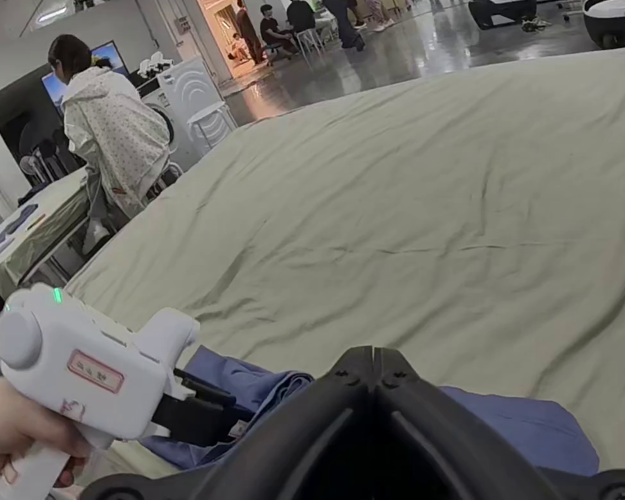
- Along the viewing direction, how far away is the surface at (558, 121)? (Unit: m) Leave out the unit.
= 0.533
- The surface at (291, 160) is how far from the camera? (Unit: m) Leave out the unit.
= 0.891
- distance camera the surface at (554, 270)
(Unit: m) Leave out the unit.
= 0.336
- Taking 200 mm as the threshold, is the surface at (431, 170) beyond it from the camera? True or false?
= True
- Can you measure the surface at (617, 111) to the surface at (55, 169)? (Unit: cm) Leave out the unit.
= 750.4
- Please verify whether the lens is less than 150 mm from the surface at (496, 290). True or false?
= False
